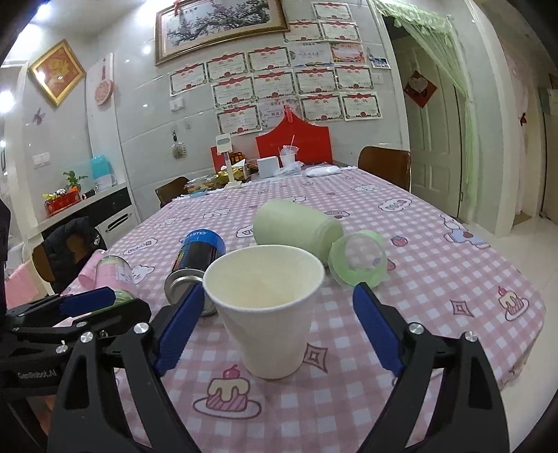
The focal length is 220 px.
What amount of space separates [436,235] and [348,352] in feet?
0.819

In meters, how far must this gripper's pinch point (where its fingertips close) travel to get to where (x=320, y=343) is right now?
0.081

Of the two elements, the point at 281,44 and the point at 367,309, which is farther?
the point at 281,44

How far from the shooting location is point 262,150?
3.792ft

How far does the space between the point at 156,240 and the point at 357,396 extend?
0.509 metres

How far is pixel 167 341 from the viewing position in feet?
0.220

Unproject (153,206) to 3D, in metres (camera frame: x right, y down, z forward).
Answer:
(-0.948, -0.169, 1.454)

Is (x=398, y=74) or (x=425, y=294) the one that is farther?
(x=398, y=74)

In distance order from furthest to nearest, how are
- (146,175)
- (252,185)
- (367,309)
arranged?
(146,175) > (252,185) > (367,309)

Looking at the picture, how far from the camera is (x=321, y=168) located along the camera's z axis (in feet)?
2.660

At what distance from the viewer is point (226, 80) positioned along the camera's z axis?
1130 mm

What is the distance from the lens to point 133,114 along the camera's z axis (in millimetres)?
1171

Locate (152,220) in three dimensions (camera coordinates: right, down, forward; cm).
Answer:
(-42.7, -2.8, 65.0)

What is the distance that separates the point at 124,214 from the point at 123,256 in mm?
1195

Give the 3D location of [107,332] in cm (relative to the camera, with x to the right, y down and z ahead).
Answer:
(-9.1, 5.6, 7.8)

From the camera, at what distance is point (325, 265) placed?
25.7cm

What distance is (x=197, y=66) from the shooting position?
1071 mm

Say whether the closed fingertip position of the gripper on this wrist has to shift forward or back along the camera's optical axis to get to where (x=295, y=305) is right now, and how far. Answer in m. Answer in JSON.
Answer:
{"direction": "back", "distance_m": 0.026}

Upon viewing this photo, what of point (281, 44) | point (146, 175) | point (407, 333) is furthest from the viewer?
point (146, 175)

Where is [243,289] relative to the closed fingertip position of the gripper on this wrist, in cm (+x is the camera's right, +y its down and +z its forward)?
(-2.6, 1.0, 2.8)

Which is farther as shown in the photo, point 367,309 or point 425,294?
point 425,294

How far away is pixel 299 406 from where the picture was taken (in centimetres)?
11.3

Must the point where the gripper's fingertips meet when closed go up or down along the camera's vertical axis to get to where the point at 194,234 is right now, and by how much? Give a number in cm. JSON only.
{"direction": "up", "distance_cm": 2.8}

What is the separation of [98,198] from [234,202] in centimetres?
113.0

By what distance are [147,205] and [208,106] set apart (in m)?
0.866

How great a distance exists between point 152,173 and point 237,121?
72.9cm

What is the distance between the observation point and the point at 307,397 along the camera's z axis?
11.9cm
